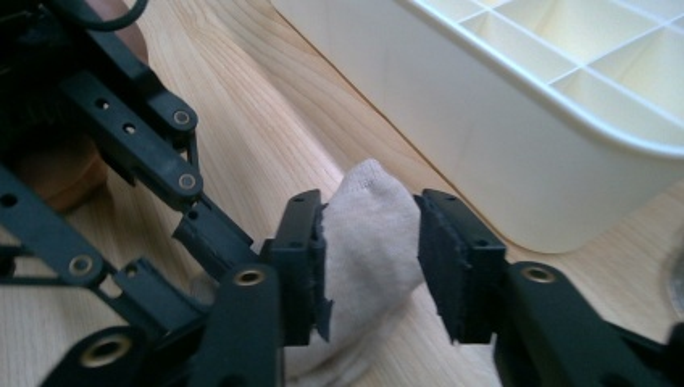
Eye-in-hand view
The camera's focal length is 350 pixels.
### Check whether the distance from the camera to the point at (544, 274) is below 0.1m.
yes

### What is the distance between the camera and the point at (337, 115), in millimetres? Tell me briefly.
The point at (337, 115) has a depth from the camera of 209mm.

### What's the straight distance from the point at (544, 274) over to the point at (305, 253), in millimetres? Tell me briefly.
The distance separating the point at (544, 274) and the point at (305, 253) is roughly 46mm.

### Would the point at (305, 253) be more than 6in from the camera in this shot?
no

